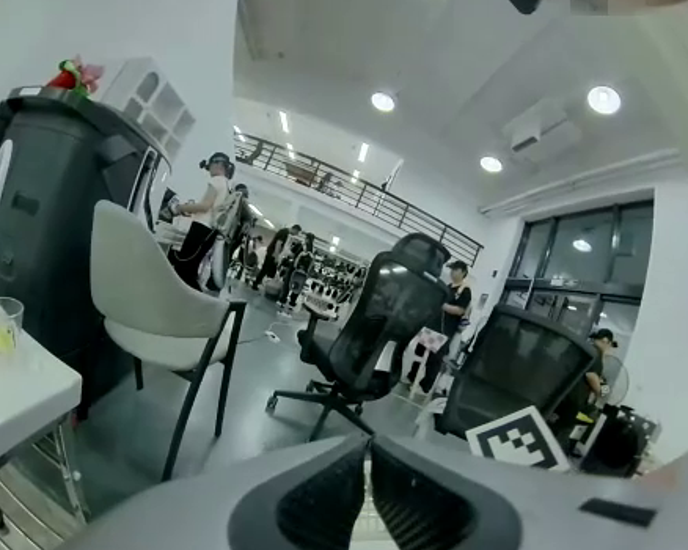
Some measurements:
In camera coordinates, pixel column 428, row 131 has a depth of 5.33m.
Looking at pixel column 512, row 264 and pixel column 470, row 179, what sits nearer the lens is pixel column 512, row 264.
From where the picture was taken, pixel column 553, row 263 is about 4.11m away.
